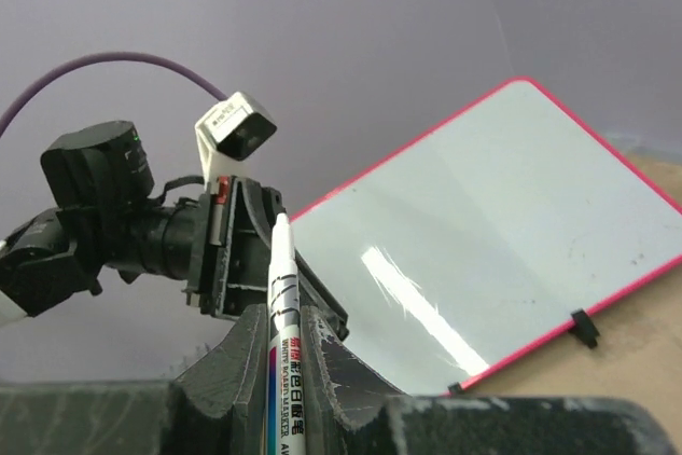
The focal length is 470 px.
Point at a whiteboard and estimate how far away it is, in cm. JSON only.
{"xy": [503, 228], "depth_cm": 55.2}
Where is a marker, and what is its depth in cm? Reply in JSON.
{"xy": [284, 425], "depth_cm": 10.8}
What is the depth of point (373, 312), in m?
0.569
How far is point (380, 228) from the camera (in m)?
0.605
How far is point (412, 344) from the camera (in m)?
0.540
